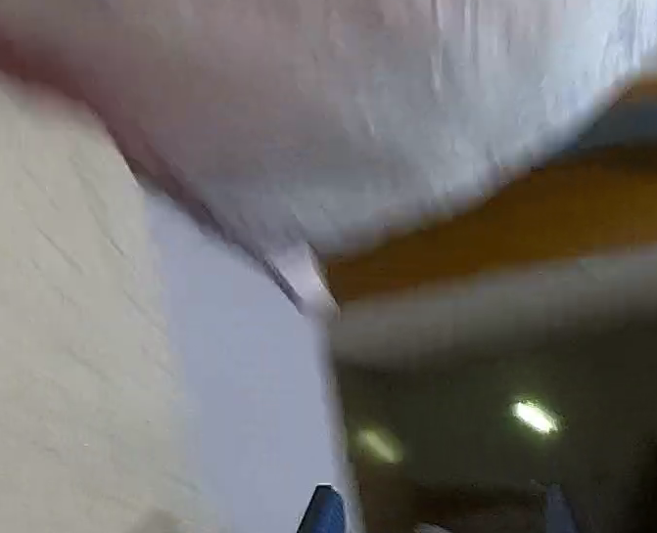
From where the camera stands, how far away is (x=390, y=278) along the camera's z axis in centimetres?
178.3

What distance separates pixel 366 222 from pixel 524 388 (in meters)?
3.130

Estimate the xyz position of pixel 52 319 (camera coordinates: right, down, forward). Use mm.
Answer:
(-111, 17, 224)

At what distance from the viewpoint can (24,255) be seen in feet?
0.705

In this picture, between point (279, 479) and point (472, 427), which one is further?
point (472, 427)

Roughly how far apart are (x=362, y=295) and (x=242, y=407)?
4.608ft

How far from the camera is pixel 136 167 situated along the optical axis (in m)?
0.293

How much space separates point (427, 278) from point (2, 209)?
1.591 metres

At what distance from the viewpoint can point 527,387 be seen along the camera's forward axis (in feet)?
10.617

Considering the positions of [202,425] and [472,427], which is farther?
[472,427]

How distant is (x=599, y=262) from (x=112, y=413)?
164.9 cm

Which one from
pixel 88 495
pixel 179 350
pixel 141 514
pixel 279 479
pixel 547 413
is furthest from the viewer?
pixel 547 413

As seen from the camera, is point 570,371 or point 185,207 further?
point 570,371

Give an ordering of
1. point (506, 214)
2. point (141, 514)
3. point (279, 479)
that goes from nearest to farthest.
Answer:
point (141, 514) < point (279, 479) < point (506, 214)

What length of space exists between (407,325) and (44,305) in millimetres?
1783

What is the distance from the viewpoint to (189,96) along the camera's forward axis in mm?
228

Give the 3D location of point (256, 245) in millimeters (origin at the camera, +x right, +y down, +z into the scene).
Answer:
(-49, -14, 408)

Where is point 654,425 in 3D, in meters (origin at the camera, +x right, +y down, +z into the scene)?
(1.813, 0.868, 2.967)

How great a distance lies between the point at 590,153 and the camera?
1.693m

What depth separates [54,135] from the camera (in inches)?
9.75

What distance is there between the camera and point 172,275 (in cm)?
34.4

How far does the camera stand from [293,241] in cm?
40.4

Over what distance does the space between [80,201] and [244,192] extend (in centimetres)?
8.8
